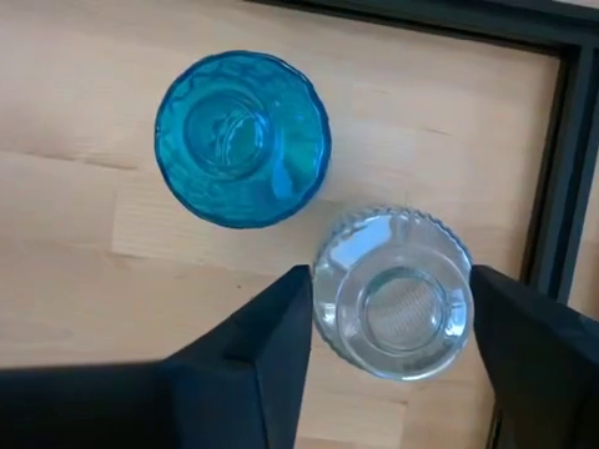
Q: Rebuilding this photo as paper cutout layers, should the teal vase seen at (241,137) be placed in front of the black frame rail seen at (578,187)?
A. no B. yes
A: B.
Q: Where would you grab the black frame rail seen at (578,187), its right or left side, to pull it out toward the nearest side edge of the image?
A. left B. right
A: B.
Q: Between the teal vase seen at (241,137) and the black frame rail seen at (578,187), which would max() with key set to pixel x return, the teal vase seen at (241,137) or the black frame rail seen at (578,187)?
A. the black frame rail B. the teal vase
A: A.
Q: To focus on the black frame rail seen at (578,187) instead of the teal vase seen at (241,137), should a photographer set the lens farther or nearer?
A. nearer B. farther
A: B.
